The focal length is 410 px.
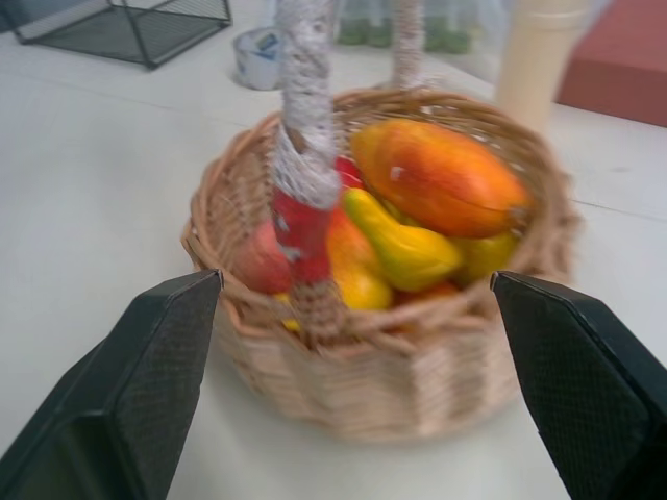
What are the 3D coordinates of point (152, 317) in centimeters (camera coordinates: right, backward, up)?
(-2.9, -6.9, -1.2)

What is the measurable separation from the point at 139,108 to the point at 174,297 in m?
0.519

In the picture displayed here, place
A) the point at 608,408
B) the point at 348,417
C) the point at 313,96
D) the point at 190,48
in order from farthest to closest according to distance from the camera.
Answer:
the point at 190,48 > the point at 348,417 > the point at 313,96 > the point at 608,408

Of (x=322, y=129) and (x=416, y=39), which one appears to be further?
(x=416, y=39)

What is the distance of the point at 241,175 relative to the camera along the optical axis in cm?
26.1

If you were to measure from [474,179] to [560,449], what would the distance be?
0.155m

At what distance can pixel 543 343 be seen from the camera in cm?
7.9

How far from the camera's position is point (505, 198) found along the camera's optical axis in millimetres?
204

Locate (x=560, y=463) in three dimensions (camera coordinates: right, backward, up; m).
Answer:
(0.042, -0.073, -0.039)

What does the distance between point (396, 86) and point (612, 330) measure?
0.827 ft

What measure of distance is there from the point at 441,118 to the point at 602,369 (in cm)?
24.3

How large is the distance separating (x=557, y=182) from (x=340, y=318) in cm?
15.0

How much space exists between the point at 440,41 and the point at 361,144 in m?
0.377

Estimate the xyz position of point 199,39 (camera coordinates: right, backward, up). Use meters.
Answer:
(-0.205, -0.657, 0.336)

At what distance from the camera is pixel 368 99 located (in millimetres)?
287

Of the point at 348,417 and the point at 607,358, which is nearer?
the point at 607,358

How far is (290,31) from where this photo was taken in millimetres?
104

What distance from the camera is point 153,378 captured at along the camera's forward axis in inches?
2.54

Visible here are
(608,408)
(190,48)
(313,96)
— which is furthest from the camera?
(190,48)

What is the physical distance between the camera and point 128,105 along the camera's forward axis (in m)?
0.524

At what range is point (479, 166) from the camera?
8.27 inches

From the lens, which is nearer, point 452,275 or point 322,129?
point 322,129

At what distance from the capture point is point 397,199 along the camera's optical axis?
0.238 meters
